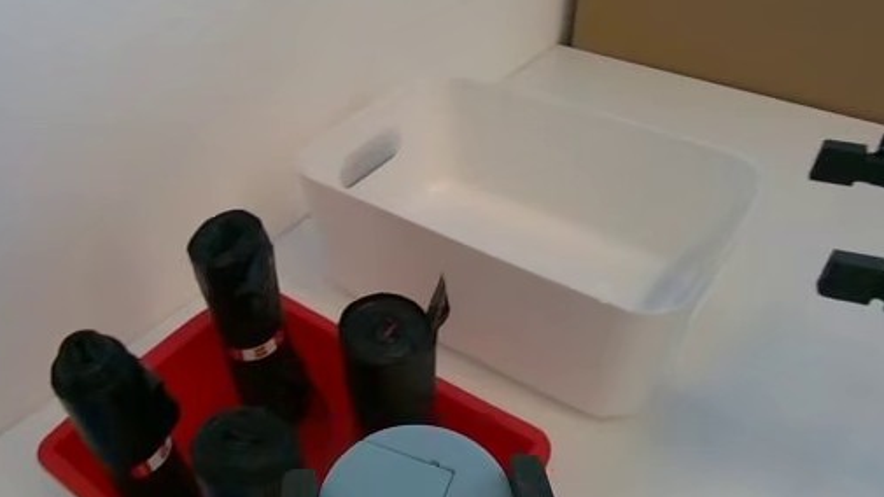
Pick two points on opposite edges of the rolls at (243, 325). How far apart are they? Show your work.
True size ≈ 3.8 cm
Edges: (218, 334), (283, 312)
Size in the image = sqrt((283 - 218)^2 + (334 - 312)^2) = 69 px
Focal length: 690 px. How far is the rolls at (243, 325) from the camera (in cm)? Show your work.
Depth = focal length * true size / size in the image = 690 * 3.8 / 69 = 38.0 cm
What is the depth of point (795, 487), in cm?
41.7
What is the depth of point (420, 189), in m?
0.657
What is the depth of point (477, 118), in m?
0.612
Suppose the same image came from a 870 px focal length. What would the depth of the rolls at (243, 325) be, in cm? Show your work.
Depth = focal length * true size / size in the image = 870 * 3.8 / 69 = 47.9 cm
